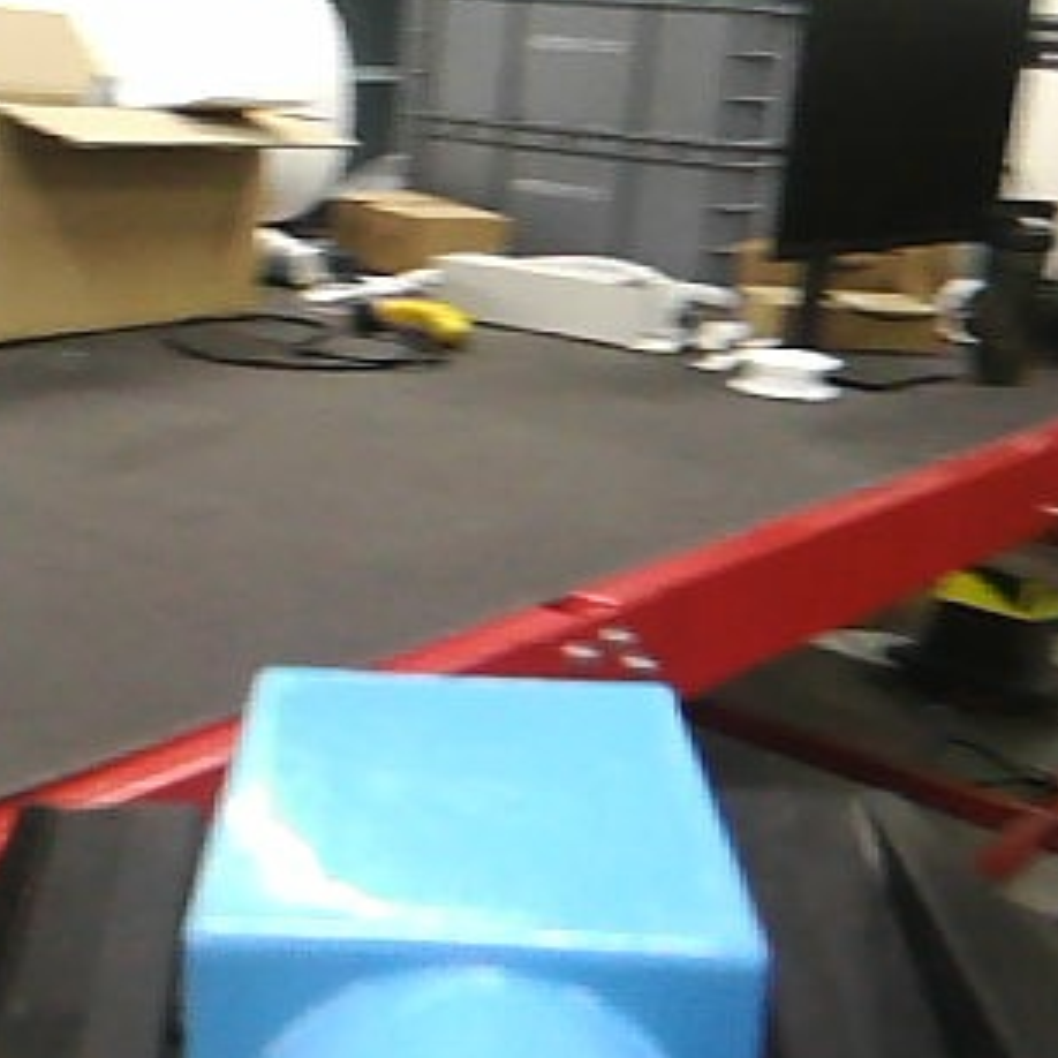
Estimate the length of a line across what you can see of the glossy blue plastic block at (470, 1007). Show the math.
Actual size ≈ 3.0 cm
Opposite edges: (184, 1007), (762, 1007)
Size in pixels = 762 - 184 = 578 px
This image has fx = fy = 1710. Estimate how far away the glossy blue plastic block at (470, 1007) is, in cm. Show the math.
Distance = focal length · actual size / size in pixels = 1710 · 3.0 / 578 = 8.9 cm
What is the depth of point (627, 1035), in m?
0.088
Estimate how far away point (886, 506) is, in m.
1.366
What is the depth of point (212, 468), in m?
1.373
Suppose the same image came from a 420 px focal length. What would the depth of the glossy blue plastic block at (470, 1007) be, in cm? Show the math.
Distance = focal length · actual size / size in pixels = 420 · 3.0 / 578 = 2.2 cm
